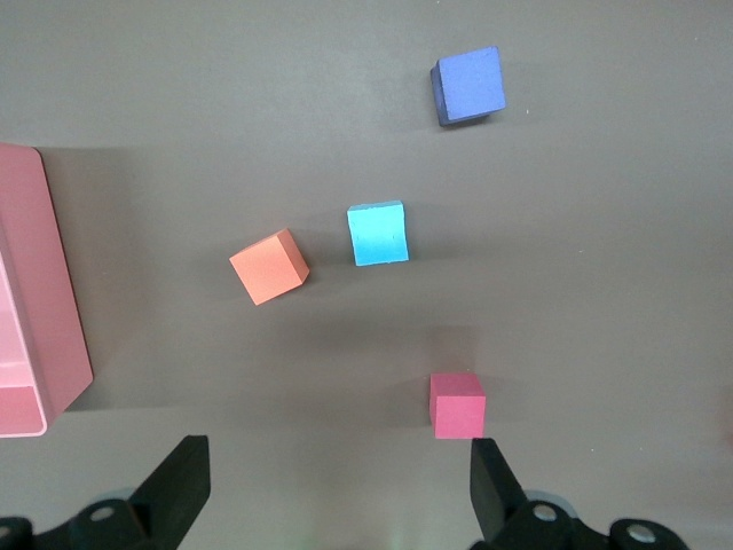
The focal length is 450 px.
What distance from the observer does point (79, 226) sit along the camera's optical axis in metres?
0.533

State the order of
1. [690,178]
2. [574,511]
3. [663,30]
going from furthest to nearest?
[574,511] → [690,178] → [663,30]

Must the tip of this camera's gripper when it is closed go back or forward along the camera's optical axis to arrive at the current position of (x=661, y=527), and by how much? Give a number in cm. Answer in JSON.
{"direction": "back", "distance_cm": 6.8}

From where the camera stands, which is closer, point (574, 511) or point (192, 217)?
point (192, 217)

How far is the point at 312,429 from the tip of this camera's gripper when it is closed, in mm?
470

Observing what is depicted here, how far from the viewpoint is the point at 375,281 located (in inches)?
21.71

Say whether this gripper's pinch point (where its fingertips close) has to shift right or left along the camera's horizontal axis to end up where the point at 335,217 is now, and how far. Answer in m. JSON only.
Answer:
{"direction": "left", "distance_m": 0.032}

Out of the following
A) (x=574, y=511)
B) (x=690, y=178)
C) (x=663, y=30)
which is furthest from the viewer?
(x=574, y=511)

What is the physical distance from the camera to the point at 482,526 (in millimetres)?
134

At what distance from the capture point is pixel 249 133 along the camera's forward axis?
50.6cm

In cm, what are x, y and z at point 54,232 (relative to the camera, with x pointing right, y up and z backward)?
(-37.4, 5.7, -52.1)

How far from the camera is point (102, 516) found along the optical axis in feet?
0.331

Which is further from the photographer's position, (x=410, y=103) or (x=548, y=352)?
(x=548, y=352)

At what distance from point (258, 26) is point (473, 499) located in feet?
1.654

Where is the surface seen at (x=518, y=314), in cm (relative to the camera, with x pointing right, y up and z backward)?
(18.8, -4.4, -56.2)

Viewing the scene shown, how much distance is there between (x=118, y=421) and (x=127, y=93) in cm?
42.4

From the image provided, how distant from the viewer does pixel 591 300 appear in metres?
0.556

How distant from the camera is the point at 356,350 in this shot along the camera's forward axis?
1.889 ft

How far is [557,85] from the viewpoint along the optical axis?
491 millimetres

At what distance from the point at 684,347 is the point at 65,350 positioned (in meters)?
0.773

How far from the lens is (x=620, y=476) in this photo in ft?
2.049

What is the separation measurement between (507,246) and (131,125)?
46.3 cm

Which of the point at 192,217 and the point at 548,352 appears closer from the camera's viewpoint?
the point at 192,217

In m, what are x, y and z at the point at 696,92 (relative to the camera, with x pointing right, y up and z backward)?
(0.365, 0.210, -0.492)

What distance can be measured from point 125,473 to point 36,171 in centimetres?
42.1

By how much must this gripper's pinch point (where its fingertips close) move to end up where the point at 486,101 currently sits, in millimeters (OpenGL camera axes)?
(126, 240, -275)

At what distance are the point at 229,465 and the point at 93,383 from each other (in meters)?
0.215
